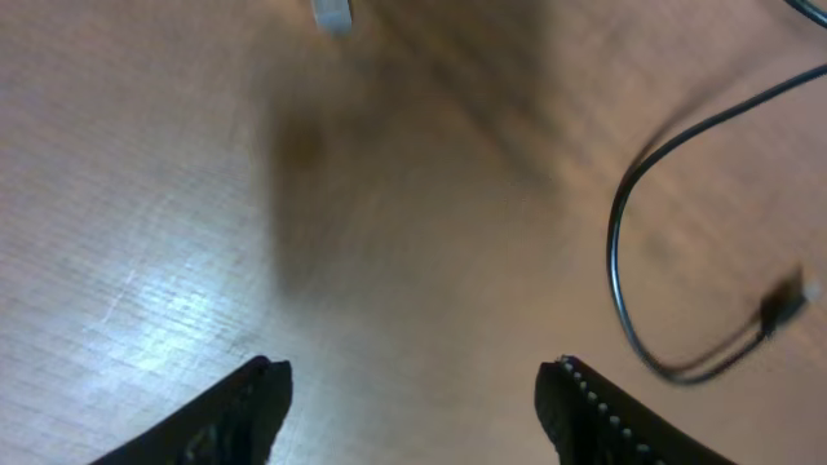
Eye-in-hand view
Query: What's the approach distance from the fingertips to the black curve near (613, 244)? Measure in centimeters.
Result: Approximately 10.4 centimeters.
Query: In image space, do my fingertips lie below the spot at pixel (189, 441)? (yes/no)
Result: No.
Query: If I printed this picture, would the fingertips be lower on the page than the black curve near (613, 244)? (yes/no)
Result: Yes.
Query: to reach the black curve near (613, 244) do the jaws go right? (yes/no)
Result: Yes.
